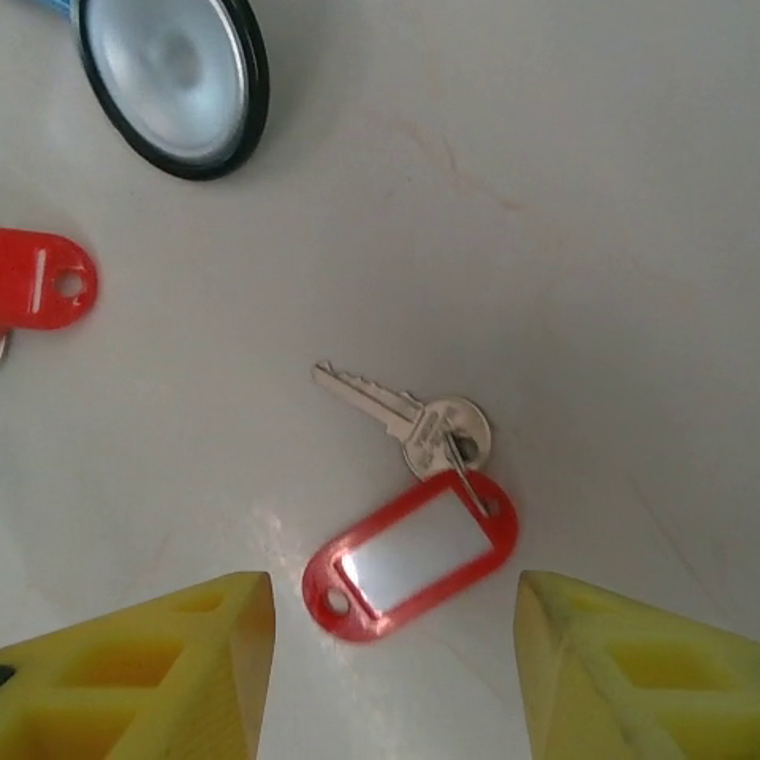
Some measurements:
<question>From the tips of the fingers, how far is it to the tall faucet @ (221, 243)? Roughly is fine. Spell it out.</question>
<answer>not in frame</answer>
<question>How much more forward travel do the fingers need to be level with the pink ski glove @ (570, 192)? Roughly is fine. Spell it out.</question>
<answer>can't see any pink ski glove</answer>
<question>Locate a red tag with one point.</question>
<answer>(414, 547)</answer>
